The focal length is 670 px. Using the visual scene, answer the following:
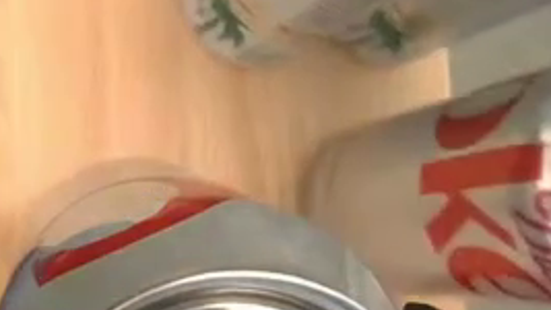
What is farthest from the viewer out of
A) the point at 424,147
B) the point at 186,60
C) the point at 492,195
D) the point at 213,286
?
the point at 186,60

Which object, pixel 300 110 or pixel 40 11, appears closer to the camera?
pixel 40 11

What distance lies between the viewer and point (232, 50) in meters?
0.243

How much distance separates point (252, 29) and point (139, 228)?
0.148 meters

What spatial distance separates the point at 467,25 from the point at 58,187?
0.147 m

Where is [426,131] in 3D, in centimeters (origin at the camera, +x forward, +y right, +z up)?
(20.9, 4.3, 0.6)

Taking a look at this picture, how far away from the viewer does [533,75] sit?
0.619 ft

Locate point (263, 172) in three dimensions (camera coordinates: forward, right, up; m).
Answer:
(0.254, -0.006, -0.007)

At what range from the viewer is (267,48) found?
23.8 centimetres

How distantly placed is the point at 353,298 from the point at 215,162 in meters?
0.167

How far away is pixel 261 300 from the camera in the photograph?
79mm

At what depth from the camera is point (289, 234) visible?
3.53 inches

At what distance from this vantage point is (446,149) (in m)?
0.197

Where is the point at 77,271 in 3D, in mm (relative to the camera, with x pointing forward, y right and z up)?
(82, -25, -15)

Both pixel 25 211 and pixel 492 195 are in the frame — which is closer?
pixel 492 195

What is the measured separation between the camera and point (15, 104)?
21.9 centimetres

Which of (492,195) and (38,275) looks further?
(492,195)

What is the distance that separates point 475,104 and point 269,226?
4.87 inches

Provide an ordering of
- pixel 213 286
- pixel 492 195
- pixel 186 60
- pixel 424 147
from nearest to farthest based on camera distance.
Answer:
pixel 213 286, pixel 492 195, pixel 424 147, pixel 186 60

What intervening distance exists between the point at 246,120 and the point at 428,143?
2.93 inches

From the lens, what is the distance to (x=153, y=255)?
0.266 ft

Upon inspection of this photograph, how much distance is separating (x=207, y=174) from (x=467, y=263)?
0.095m

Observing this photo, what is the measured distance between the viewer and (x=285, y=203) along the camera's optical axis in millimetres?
256
